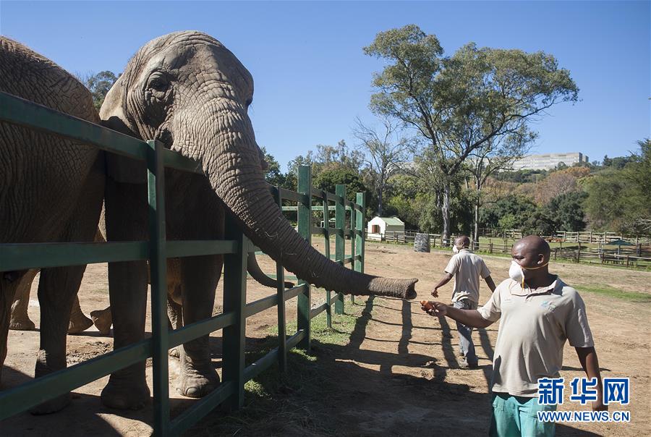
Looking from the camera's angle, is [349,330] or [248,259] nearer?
[248,259]

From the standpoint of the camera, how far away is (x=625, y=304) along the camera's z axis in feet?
47.8

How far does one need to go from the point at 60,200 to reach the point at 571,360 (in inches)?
267

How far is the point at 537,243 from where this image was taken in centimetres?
312

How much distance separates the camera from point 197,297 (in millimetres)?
4625

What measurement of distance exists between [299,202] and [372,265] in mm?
14618

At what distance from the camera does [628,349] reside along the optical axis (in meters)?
8.55

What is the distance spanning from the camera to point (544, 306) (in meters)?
3.04

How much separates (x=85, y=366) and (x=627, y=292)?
19168mm

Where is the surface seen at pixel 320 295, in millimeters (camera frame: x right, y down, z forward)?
(-102, 1669, 10984)

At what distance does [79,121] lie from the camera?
2.47 metres

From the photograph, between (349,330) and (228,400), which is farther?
(349,330)

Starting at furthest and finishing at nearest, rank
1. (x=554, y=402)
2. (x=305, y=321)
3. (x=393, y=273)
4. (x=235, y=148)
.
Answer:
(x=393, y=273) → (x=305, y=321) → (x=235, y=148) → (x=554, y=402)

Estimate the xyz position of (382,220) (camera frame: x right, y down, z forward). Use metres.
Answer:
(5.75, 0.18, 51.31)

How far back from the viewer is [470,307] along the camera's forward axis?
22.0ft

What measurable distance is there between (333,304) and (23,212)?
24.4 feet

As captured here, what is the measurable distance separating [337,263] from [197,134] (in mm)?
1421

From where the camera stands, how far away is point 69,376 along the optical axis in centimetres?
233

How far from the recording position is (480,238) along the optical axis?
61.1 meters

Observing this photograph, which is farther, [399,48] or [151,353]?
[399,48]

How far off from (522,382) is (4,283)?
3.57 metres

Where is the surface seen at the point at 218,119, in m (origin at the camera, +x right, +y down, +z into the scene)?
(-0.79, -0.74, 3.78)

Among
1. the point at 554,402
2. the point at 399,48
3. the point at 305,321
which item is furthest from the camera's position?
the point at 399,48
